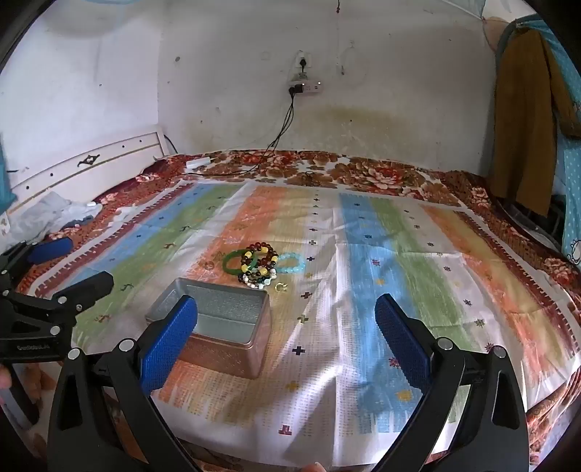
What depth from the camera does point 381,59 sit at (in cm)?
79.2

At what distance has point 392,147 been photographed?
1.029 meters

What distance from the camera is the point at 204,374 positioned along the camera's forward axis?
8.73 inches

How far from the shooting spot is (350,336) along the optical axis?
0.286 m

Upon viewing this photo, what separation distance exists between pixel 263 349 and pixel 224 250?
0.915ft

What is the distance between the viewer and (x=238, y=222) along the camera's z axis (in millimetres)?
600

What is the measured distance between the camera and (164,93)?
1.075 meters

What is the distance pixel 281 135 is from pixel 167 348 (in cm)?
120.5

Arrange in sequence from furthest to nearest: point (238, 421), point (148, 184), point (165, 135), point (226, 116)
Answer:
point (165, 135) > point (226, 116) > point (148, 184) > point (238, 421)

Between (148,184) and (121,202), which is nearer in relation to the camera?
(121,202)

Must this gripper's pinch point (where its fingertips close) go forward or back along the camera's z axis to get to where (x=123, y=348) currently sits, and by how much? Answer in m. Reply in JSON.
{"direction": "back", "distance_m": 0.070}

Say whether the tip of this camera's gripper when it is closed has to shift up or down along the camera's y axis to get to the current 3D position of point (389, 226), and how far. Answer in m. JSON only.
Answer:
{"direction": "up", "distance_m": 0.072}

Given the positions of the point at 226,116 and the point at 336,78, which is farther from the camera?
the point at 226,116

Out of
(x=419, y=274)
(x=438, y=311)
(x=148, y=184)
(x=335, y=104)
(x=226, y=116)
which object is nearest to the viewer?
(x=438, y=311)

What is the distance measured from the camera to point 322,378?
0.717 ft

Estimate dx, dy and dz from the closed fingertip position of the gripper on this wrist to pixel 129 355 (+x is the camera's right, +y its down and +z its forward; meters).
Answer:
(-0.059, 0.006, -0.073)

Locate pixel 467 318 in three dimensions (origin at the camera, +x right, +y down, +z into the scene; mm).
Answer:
(319, 145, 287)

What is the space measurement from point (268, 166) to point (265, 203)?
428mm

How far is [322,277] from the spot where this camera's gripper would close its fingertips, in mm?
285

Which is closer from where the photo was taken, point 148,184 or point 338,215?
point 338,215

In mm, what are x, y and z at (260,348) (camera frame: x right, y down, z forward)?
(-34, 126, 232)

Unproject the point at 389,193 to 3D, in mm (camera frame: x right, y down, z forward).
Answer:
(426, -190, 871)

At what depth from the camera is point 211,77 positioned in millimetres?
999

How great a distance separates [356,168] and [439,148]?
1.747 feet

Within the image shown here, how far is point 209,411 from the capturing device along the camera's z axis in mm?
177

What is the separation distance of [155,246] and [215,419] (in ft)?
1.388

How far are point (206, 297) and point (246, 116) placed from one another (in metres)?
1.113
